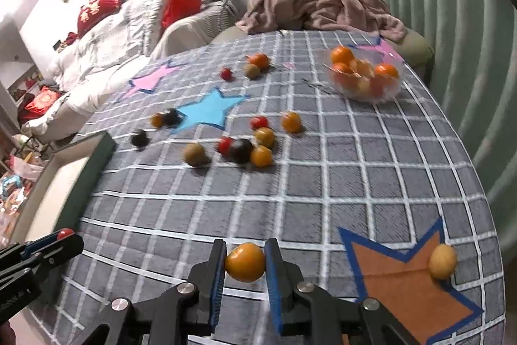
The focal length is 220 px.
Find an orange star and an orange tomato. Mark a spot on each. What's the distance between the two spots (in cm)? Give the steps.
Orange star: at (399, 290), depth ≈ 12.1 cm
Orange tomato: at (246, 261), depth ≈ 10.3 cm
Difference across the image ≈ 12.1 cm
Depth difference = 12.1 - 10.3 = 1.8 cm
Distance = √(difference across the image² + depth difference²) = √(12.1² + 1.8²) = 12.2 cm
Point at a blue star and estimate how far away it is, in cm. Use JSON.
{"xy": [210, 106], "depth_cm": 32.0}
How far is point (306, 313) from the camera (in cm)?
6.6
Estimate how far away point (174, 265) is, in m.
0.18
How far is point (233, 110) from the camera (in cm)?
29.6
